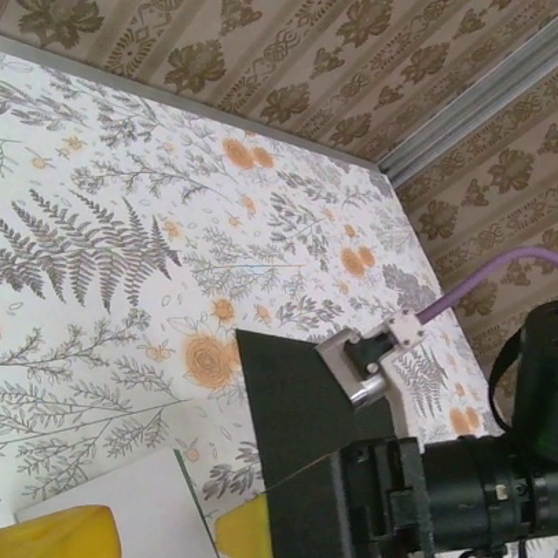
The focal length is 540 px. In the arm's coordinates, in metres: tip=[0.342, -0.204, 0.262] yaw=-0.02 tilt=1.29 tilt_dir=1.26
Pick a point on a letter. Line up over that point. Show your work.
Letter: pixel (151, 550)
Where the gripper would land: below the picture
Offset right in the picture ~ 0.063 m
Offset up in the picture ~ 0.060 m
Picture right, in the arm's axes = (cos(yaw), sin(yaw)) = (cos(-0.02), sin(-0.02)) = (1.000, -0.020)
Picture up, in the arm's axes = (-sin(yaw), cos(yaw)) = (0.020, 1.000)
Move = offset right * picture right + offset up * picture up = 0.063 * (1.000, -0.020) + 0.060 * (0.020, 1.000) = (0.064, 0.059) m
Target = tip + move = (0.342, -0.204) + (0.064, 0.059) = (0.406, -0.145) m
Distance to move = sqrt(0.064**2 + 0.059**2) = 0.087 m
Already lined up (within 0.02 m)? 0.087 >= 0.02, so no
